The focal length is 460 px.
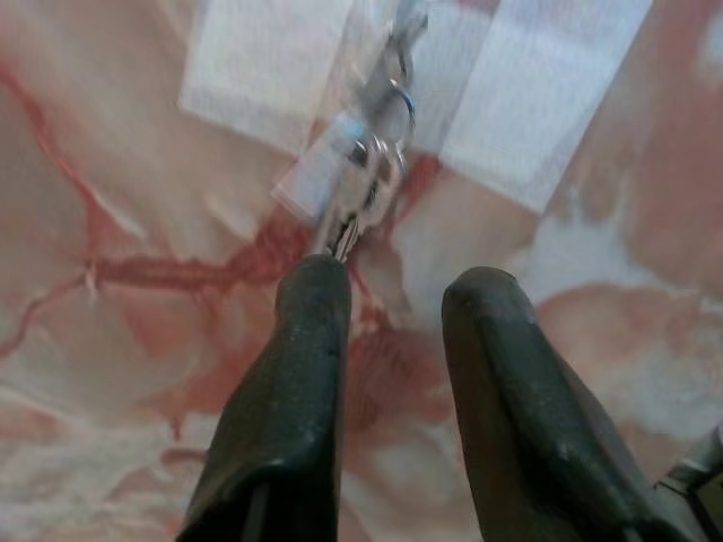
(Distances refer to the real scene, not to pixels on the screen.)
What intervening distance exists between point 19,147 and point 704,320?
0.680ft

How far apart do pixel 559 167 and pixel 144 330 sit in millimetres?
135

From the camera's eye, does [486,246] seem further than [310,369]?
Yes

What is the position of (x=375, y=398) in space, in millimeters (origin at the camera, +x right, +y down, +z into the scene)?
(3, 44, 161)

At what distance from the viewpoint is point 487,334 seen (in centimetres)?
7.5

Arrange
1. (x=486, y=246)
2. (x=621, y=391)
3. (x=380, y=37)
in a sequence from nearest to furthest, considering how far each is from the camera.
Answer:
1. (x=380, y=37)
2. (x=486, y=246)
3. (x=621, y=391)

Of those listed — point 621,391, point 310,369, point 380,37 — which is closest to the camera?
point 310,369

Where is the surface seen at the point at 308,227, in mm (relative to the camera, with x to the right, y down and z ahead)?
(-17, -13, 131)

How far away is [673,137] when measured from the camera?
4.68 inches

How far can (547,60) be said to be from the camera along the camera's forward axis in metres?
0.11

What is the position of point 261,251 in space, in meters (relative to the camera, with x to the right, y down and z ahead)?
(-0.031, -0.007, 0.134)

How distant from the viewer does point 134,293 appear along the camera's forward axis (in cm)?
14.1

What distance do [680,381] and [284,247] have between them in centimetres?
14.1

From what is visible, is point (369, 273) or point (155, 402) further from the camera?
point (155, 402)

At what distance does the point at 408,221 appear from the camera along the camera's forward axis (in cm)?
13.0

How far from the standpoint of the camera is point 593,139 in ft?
0.39

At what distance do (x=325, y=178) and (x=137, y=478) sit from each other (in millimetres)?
147

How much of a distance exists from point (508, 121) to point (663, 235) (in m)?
0.06

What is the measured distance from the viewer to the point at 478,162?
0.12 m

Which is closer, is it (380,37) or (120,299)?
(380,37)

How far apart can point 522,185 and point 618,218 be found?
30mm

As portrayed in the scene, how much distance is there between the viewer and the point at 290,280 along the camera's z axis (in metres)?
0.11

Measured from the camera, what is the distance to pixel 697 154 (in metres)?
0.12
